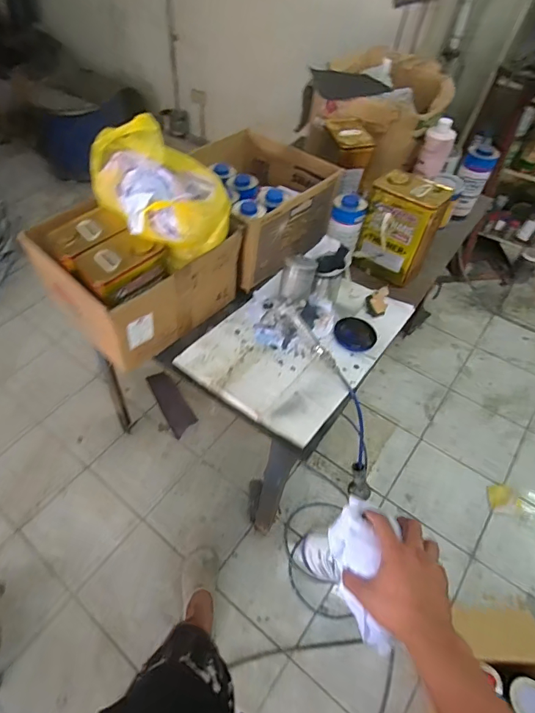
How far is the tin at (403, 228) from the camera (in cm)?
110.6
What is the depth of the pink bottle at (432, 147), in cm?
127.8
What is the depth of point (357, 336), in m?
1.025
